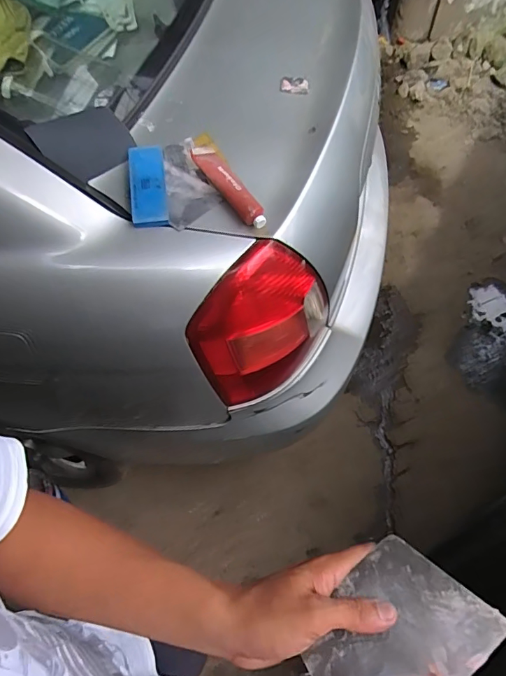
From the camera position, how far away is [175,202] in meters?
0.728

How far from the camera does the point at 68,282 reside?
0.723 m

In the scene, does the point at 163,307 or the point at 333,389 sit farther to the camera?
the point at 333,389

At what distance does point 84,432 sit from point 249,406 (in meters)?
0.362

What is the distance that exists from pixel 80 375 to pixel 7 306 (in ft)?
0.555

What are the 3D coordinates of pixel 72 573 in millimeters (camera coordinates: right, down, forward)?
(-147, 192, 354)

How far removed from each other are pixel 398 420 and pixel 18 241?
4.485 ft

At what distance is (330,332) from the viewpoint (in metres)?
1.042

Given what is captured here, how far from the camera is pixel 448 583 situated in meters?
0.348

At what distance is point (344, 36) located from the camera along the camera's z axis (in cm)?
96.1

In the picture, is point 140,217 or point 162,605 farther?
point 140,217

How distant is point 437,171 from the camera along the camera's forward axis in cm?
238.1

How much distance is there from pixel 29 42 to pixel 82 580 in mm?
801

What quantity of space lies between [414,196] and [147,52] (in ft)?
5.629

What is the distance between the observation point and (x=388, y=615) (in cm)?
33.1

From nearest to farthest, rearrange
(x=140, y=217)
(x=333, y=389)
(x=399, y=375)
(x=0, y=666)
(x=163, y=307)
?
1. (x=0, y=666)
2. (x=140, y=217)
3. (x=163, y=307)
4. (x=333, y=389)
5. (x=399, y=375)

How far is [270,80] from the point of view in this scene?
2.914 feet

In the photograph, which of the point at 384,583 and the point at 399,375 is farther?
the point at 399,375

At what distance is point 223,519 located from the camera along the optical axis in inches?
56.07

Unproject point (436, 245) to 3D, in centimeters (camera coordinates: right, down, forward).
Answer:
(82.6, -41.5, 209.4)

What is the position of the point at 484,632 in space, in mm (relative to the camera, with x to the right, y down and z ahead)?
(169, 215, 326)

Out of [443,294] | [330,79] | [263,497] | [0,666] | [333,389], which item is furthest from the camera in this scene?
[443,294]

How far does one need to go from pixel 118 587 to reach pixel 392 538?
22.7cm
